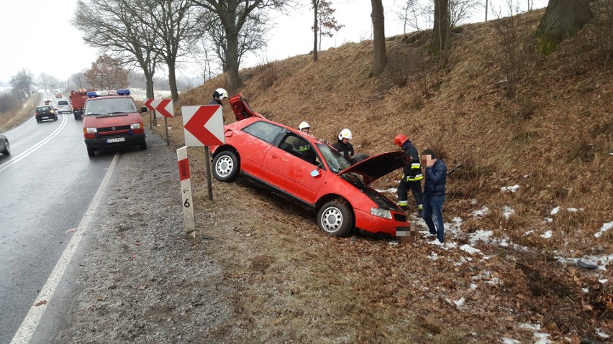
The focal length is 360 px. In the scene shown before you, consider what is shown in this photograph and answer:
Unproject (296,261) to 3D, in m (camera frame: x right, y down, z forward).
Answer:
(-0.12, 1.14, 4.64)

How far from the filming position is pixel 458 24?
14.9 metres

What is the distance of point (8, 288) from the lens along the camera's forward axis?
13.0 ft

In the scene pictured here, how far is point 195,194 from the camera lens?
6930 millimetres

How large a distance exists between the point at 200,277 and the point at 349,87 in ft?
43.2

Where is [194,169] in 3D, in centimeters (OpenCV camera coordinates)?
(-278, -5, 902)

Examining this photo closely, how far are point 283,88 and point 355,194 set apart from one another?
51.7 feet

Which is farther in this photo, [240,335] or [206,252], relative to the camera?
[206,252]

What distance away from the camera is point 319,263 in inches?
187

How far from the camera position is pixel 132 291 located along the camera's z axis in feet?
12.6

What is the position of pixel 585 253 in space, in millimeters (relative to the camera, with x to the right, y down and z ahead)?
(4162, 1214, 5414)

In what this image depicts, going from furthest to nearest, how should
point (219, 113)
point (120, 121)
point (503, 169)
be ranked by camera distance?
1. point (120, 121)
2. point (503, 169)
3. point (219, 113)

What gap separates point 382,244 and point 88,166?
28.0 ft

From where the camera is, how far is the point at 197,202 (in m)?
6.55

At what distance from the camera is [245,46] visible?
41.7 meters

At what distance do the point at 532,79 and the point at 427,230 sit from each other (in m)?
5.70

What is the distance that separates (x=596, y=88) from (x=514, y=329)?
7.12 m

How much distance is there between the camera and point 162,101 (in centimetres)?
1298

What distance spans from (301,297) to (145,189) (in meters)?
5.03

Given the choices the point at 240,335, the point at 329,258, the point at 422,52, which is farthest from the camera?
the point at 422,52

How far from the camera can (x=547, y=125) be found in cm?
821

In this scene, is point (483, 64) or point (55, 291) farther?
point (483, 64)

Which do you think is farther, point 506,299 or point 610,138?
point 610,138
